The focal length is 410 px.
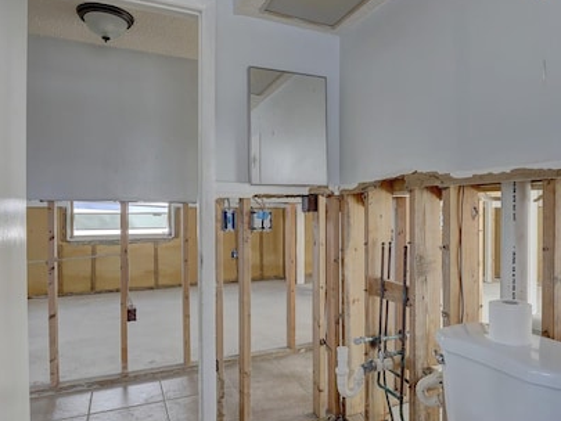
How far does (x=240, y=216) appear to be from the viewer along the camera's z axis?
2290 mm

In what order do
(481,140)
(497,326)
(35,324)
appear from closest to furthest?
(497,326), (481,140), (35,324)

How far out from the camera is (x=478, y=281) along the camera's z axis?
1687 mm

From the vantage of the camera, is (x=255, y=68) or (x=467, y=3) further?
(x=255, y=68)

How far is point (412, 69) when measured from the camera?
1.79m

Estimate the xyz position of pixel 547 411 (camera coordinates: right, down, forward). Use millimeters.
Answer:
(673, 506, 963)

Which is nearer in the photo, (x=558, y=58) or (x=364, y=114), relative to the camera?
(x=558, y=58)

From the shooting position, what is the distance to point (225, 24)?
216 cm

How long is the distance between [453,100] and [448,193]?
371 mm

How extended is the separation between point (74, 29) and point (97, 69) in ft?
1.08

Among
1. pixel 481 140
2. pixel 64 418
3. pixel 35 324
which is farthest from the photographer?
pixel 35 324

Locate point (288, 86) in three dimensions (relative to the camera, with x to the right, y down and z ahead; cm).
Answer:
(6, -70, 230)

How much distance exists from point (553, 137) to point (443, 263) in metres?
0.64

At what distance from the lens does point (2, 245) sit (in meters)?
1.53

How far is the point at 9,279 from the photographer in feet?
5.26

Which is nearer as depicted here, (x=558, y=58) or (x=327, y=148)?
(x=558, y=58)

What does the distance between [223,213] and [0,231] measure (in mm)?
1007

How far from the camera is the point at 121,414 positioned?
2.66 metres

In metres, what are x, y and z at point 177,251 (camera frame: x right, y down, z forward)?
(-1.69, 0.69, 7.04)

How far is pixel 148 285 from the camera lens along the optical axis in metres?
6.91

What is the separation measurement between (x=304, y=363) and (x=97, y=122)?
8.22 ft

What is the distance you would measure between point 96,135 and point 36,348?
7.48 ft

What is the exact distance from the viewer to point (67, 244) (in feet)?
20.8
